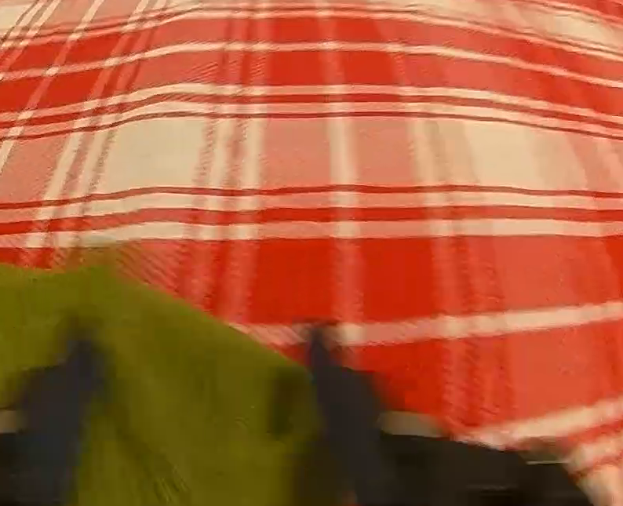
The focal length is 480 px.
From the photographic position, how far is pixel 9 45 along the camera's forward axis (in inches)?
9.78

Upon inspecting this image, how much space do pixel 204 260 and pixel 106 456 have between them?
79 millimetres

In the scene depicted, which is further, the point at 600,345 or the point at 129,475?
the point at 600,345

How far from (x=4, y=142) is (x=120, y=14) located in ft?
0.440

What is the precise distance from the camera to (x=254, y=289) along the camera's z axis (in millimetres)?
167

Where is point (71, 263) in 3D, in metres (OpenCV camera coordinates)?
(-0.089, 0.005, 0.165)

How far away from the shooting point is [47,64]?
9.42 inches

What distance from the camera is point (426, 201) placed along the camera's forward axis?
198 mm

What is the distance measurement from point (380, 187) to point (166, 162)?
0.298 feet

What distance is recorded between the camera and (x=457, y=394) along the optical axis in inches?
6.14

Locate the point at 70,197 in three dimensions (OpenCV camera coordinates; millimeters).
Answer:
(-100, -22, 183)

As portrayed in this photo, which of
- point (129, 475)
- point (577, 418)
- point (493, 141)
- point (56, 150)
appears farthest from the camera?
point (493, 141)

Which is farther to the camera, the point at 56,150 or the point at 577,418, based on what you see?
the point at 56,150

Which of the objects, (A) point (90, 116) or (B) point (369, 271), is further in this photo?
(A) point (90, 116)

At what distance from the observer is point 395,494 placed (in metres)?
0.070

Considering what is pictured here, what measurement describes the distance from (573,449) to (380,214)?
0.398 feet

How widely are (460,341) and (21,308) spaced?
0.497 ft

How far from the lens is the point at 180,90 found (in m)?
0.224

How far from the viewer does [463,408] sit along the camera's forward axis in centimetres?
15.4

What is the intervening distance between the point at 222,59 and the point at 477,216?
155 millimetres

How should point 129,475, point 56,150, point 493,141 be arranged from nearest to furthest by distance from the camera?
point 129,475, point 56,150, point 493,141

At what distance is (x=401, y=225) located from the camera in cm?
18.9

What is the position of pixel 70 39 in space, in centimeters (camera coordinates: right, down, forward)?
(-14.9, -13.6, 25.6)
